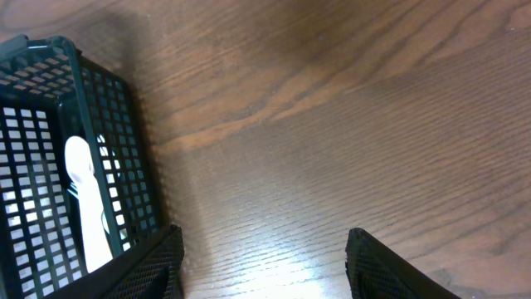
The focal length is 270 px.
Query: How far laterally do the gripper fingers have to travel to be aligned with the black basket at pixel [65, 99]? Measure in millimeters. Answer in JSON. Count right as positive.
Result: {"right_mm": -233}
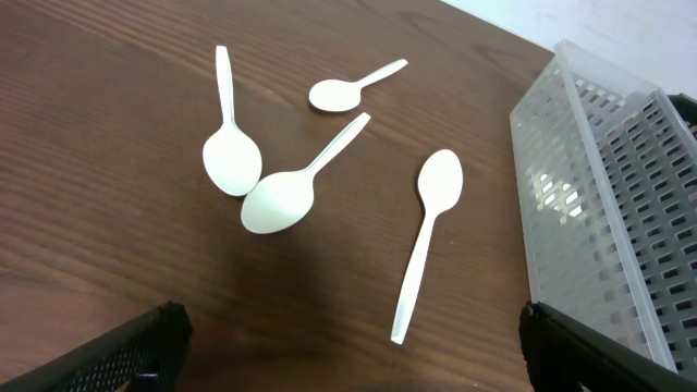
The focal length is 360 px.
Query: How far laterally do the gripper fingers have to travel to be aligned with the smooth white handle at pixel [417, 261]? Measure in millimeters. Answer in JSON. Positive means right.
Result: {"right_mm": 48}
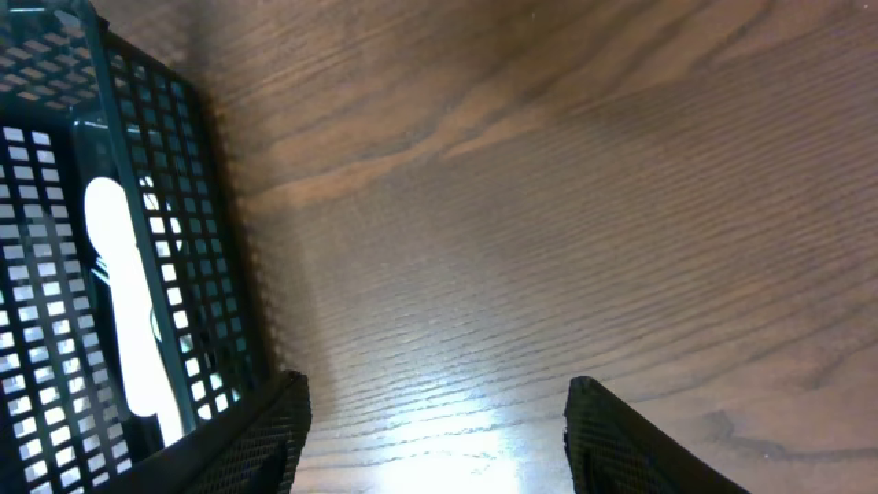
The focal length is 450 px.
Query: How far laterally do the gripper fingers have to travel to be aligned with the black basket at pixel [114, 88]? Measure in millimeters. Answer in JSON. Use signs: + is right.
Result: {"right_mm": -153}
